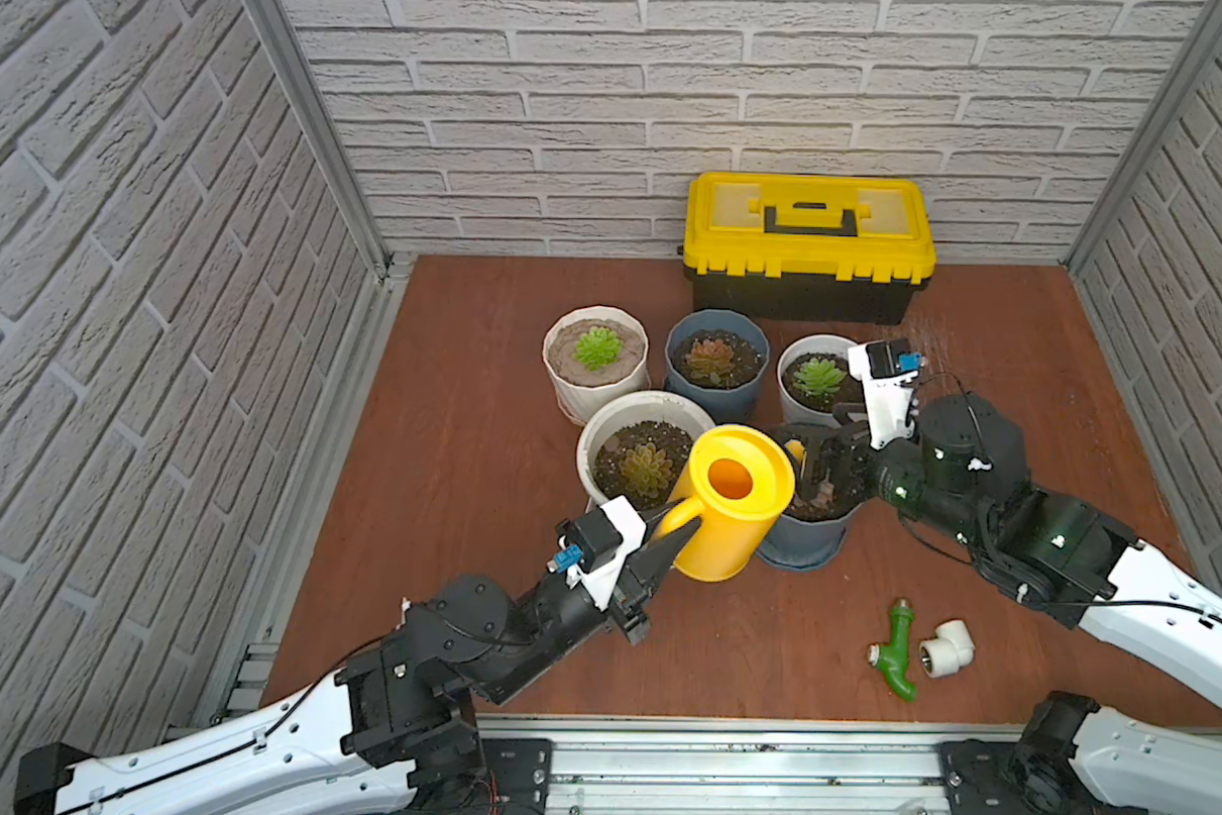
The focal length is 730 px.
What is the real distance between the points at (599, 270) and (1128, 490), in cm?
84.0
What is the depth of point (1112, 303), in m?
1.180
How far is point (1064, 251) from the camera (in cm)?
125.8
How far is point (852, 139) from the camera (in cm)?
109.0
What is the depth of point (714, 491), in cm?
60.3
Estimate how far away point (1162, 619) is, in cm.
47.7
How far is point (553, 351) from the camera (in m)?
0.978
